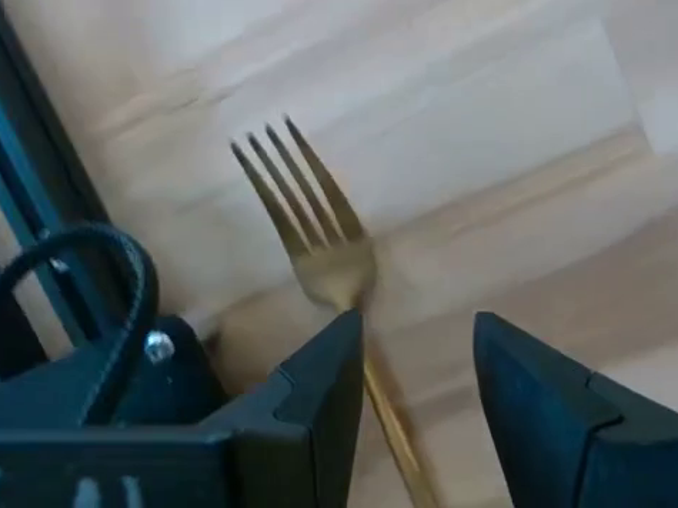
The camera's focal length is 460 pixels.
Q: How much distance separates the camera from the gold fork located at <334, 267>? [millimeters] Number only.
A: 165
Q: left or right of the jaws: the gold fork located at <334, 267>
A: left
